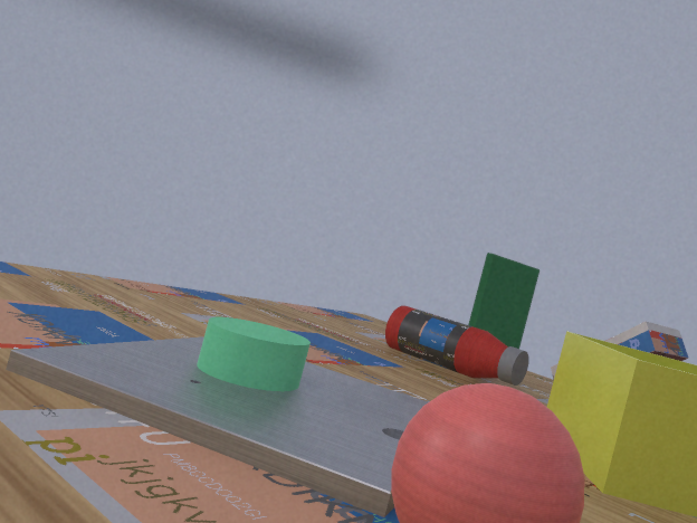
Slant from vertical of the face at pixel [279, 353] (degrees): 0
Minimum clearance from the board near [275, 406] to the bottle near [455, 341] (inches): 6.9
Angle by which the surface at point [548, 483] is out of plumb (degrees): 24
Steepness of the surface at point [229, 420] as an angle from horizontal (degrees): 0
